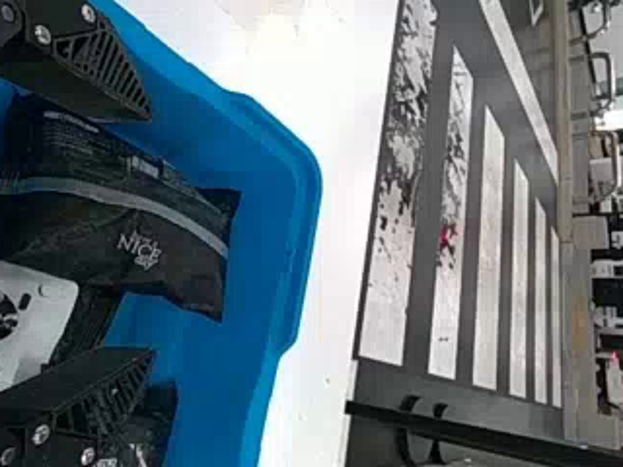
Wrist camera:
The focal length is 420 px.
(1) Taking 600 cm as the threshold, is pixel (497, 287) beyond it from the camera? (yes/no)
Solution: No.
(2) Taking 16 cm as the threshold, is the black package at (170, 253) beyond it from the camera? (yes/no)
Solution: Yes.
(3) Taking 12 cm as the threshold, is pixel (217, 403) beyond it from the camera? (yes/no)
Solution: Yes.
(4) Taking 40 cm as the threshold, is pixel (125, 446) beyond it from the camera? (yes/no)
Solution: No.
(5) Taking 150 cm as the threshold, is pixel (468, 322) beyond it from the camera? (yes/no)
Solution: Yes.
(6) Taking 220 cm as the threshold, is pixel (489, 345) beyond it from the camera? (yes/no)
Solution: Yes.
